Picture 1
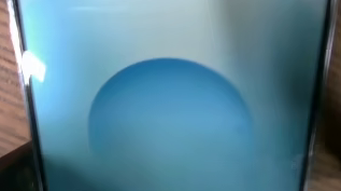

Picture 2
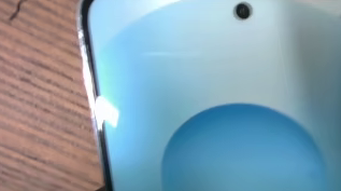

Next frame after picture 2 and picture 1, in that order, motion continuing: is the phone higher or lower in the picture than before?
Higher.
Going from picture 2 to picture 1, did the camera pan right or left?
Right.
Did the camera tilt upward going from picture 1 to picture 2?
Yes.
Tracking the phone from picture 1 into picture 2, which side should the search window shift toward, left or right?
Right.
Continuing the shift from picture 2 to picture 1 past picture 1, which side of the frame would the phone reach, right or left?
Left.
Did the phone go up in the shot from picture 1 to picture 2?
No.
